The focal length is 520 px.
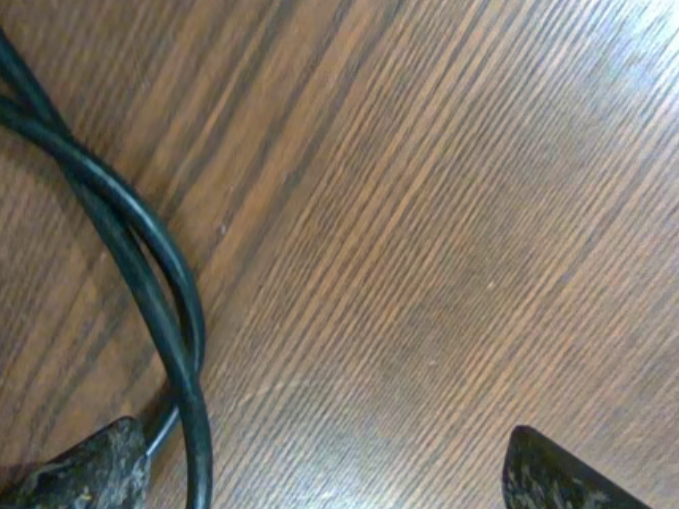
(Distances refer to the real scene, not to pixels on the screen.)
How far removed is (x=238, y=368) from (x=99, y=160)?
0.196 ft

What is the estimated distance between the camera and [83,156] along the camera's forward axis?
112mm

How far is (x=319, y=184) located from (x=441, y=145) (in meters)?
0.03

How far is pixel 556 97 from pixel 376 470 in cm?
10.6

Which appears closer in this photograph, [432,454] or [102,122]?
[102,122]

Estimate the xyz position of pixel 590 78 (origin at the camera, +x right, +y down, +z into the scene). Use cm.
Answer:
(5.7, -4.0, 11.7)

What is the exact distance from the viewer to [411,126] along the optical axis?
0.12 meters

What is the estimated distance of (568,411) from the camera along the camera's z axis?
139 mm

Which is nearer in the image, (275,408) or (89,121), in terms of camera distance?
(89,121)

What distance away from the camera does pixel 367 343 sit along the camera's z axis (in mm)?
131

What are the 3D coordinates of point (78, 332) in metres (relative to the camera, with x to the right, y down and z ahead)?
(-0.065, 0.019, 0.127)

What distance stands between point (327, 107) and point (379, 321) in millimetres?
53

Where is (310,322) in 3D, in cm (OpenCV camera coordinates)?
(-0.7, 1.7, 12.9)

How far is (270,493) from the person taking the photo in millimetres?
142

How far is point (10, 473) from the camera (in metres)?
0.14

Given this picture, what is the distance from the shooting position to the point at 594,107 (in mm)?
119

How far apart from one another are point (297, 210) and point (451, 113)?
0.04 m

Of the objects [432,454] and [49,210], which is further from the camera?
[432,454]

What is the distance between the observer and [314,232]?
4.86 inches

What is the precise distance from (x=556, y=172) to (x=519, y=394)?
59 millimetres

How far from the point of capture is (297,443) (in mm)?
138
